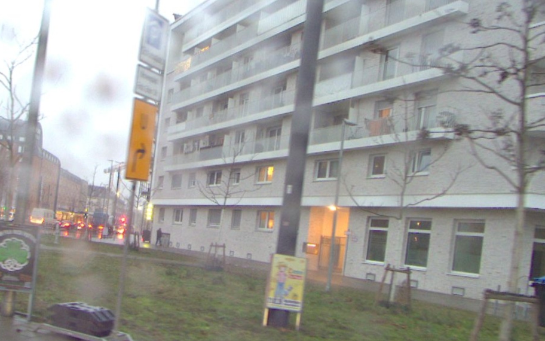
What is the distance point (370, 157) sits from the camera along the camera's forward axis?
109ft

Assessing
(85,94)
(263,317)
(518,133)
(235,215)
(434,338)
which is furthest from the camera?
(235,215)

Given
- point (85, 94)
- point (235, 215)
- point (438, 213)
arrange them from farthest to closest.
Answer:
1. point (235, 215)
2. point (438, 213)
3. point (85, 94)

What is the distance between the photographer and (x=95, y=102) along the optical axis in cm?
655

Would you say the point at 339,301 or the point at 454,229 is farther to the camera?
the point at 454,229

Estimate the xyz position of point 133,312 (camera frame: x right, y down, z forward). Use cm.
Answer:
(-229, 225, 941)

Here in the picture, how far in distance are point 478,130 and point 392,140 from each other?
23526 mm

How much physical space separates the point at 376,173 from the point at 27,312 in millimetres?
26789

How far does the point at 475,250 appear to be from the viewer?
1167 inches

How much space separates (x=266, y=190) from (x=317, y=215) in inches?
192

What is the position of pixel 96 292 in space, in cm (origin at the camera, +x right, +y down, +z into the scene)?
(-361, 239, 1162)

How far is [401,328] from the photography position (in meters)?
12.0

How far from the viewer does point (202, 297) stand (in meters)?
12.9

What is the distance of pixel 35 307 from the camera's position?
25.9 feet

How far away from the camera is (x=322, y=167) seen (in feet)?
120

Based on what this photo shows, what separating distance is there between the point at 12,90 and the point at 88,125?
6142 mm

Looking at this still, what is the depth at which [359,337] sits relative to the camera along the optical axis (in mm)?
10269

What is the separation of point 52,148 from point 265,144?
34.5 metres

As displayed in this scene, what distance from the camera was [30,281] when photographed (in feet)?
24.6

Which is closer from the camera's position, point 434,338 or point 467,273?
point 434,338

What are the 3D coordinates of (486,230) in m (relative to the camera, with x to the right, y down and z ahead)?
(8.96, 2.55, 27.09)

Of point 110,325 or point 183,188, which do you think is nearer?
point 110,325

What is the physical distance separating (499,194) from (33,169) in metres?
22.3
